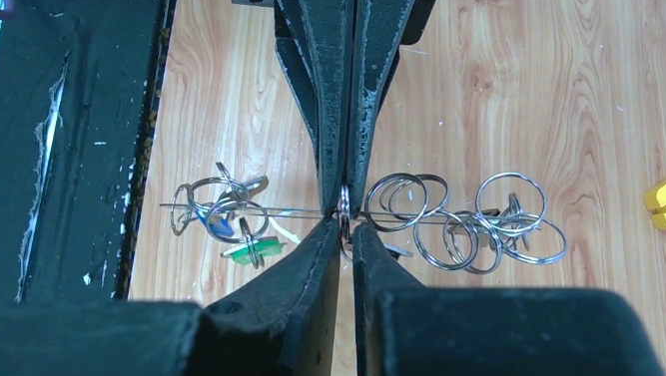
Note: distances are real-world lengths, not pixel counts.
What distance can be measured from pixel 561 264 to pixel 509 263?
4.6cm

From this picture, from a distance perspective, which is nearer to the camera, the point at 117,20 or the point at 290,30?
the point at 290,30

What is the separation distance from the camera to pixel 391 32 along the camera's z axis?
0.121 m

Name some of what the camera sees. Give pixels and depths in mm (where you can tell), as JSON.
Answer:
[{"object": "counter", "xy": [542, 60], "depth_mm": 384}, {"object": "keyring", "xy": [345, 213]}]

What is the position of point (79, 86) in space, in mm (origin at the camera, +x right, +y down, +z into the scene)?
(-204, -83, 357)

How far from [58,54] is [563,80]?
1.440 ft

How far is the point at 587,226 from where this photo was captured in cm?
35.5

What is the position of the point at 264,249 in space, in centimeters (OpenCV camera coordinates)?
(-5.3, 4.8, 34.0)

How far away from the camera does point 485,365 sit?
3.0 centimetres

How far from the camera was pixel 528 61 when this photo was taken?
0.383 meters

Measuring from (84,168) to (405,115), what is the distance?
0.262m

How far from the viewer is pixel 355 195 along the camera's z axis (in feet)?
0.451

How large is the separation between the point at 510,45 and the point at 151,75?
12.60 inches

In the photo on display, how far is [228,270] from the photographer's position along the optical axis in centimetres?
33.6

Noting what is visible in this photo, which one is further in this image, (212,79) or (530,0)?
(530,0)

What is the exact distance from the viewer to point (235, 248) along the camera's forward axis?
13.37 inches

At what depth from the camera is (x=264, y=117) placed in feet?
1.185
